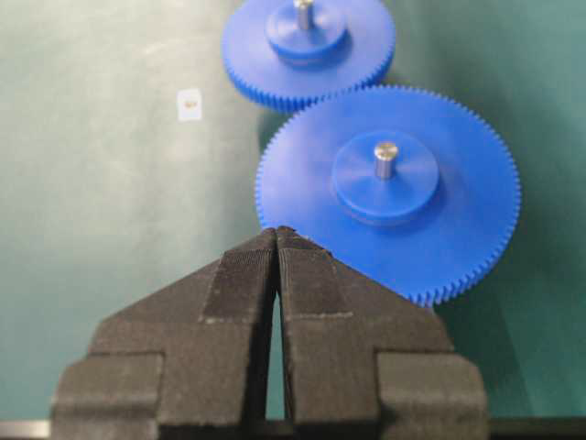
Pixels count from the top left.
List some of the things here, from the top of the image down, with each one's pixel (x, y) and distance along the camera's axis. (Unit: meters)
blue plastic gear: [277, 64], 0.403 m
small white sticker: [189, 101], 0.469 m
metal pin: [385, 152], 0.320 m
blue plastic gear: [411, 190], 0.329 m

